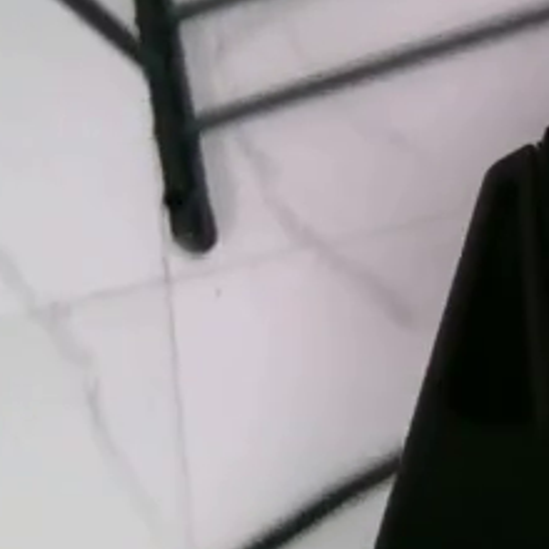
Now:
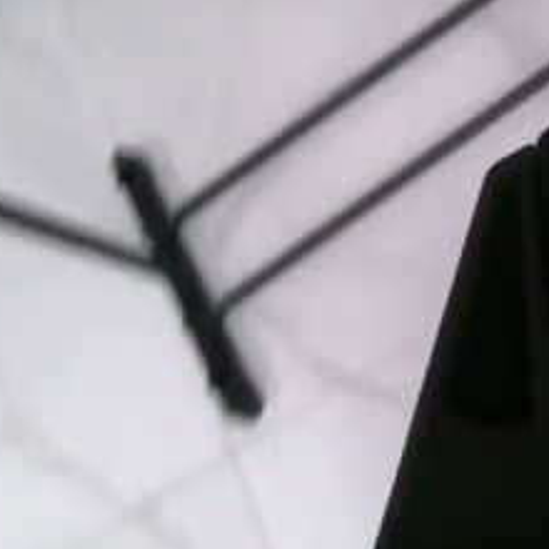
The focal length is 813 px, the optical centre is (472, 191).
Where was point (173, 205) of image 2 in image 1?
[177, 0]
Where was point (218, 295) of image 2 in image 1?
[199, 110]
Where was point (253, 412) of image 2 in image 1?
[202, 245]
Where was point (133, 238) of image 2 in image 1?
[127, 17]
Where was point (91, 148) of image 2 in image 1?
out of view
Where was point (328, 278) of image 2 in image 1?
[326, 129]
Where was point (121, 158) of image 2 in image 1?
out of view
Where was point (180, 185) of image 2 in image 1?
out of view
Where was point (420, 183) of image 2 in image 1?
[456, 60]
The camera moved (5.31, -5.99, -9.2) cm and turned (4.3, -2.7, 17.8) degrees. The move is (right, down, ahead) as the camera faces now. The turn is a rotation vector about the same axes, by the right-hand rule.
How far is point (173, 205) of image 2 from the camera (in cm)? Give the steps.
Same point in image 1: (177, 0)
Lens distortion: small
Corrected for the turn = (177, 0) rotated by (-4.3, 2.7, -17.8) degrees = (188, 155)
Shift in y = 155 - 205 = -50 px
Pixels from centre = 155 - 191 = -36 px
Depth = (focal length · move down - pixels from centre · move ahead) / shift = (813 · (-5.99) - (-36) · (-9.2)) / (-50) = (-4869.87 - 331.2) / (-50) = -5201.07 / (-50) = 104.0 cm
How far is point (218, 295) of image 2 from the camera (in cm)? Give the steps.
Same point in image 1: (199, 110)
Lens distortion: small
Corrected for the turn = (199, 110) rotated by (-4.3, 2.7, -17.8) degrees = (239, 251)
Shift in y = 251 - 295 = -44 px
Pixels from centre = 251 - 191 = 60 px
Depth = (focal length · move down - pixels from centre · move ahead) / shift = (813 · (-5.99) - 60 · (-9.2)) / (-44) = (-4869.87 - (-552)) / (-44) = -4317.87 / (-44) = 98.1 cm
